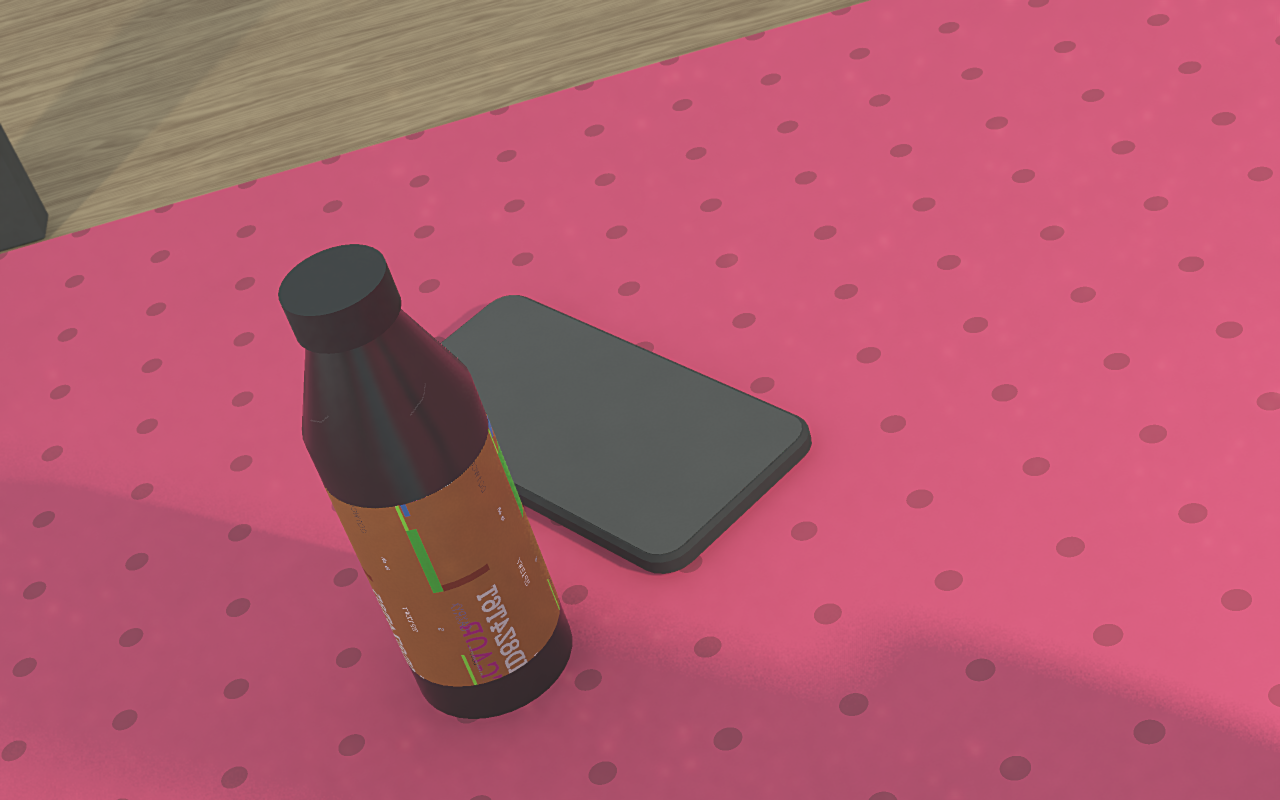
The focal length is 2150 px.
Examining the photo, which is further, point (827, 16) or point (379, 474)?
point (827, 16)

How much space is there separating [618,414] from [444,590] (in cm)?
13.3

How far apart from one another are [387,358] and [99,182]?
1825 mm

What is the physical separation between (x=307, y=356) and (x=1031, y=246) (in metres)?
0.285

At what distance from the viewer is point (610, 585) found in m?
0.673

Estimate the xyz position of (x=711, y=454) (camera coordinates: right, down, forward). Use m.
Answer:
(0.023, 0.018, 0.695)

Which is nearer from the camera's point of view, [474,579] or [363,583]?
[474,579]

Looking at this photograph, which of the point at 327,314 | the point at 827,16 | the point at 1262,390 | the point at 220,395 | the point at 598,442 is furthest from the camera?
the point at 827,16

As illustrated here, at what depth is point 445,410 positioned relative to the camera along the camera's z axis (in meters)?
0.581

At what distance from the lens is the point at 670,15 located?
227.3 cm

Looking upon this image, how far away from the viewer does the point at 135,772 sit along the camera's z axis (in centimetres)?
66.3

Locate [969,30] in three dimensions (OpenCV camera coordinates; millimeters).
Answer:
(132, -148, 861)

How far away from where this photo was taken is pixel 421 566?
602mm

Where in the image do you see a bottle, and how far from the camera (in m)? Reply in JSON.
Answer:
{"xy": [422, 490], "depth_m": 0.585}

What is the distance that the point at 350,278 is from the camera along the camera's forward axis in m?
0.566

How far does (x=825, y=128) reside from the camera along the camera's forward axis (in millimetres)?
834

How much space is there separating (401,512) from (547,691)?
89 millimetres

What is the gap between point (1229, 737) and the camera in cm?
57.1
